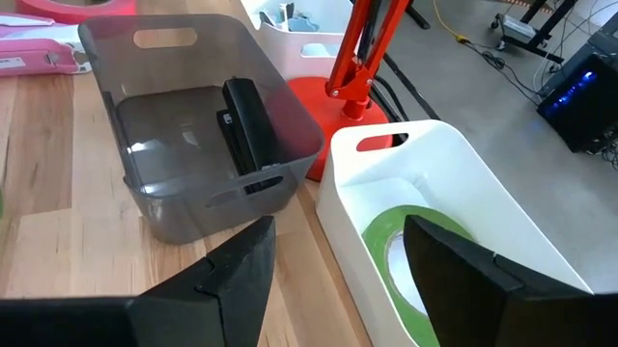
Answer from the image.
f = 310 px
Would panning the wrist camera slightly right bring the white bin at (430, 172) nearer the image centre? yes
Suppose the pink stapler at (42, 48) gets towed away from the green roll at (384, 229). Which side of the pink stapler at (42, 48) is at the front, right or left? left
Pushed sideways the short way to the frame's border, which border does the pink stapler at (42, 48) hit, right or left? left
